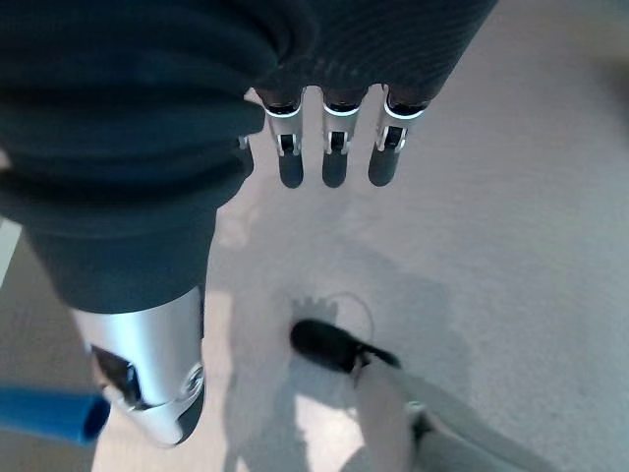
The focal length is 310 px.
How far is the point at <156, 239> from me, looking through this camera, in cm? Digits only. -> 9.5
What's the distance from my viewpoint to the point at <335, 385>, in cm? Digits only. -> 58.2
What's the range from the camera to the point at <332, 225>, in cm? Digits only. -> 68.3
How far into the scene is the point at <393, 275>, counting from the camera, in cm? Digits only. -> 63.6
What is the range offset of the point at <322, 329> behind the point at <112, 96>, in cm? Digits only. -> 54.0
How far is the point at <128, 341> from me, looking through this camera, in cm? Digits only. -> 16.7
